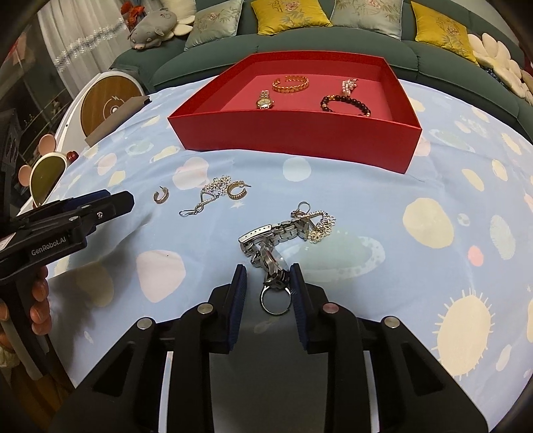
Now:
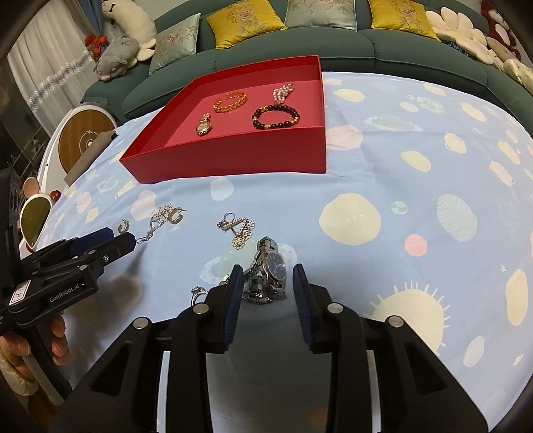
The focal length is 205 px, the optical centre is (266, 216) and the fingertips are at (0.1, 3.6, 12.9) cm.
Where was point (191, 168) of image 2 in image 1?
[255, 141]
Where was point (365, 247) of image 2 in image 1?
[442, 252]
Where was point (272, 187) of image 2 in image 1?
[354, 177]
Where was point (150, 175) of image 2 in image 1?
[201, 142]
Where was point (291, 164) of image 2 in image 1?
[372, 157]
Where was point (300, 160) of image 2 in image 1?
[383, 155]
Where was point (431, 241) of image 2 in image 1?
[486, 254]
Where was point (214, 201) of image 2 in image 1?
[287, 181]
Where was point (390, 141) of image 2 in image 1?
[453, 156]
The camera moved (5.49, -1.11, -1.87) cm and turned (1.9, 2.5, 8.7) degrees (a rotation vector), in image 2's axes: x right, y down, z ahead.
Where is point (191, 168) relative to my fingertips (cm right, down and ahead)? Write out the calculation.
In image 1: (255, 141)
Lens distortion: too large to triangulate
Estimated depth ≈ 19.4 cm
Right of the camera ≈ -7.7 cm
Down from the camera ≈ -4.8 cm
From the fingertips = (right, down, depth) - fingertips = (-7.7, -4.8, 19.4) - (0.1, 3.6, 12.9) = (-7.8, -8.4, 6.5) cm
Between the fingers? no
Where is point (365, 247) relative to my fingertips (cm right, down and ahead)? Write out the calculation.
In image 1: (442, 252)
Lens distortion: too large to triangulate
Estimated depth ≈ 12.8 cm
Right of the camera ≈ 6.7 cm
Down from the camera ≈ 2.2 cm
From the fingertips = (right, down, depth) - fingertips = (6.7, 2.2, 12.8) - (0.1, 3.6, 12.9) = (6.6, -1.4, -0.1) cm
Between the fingers? no
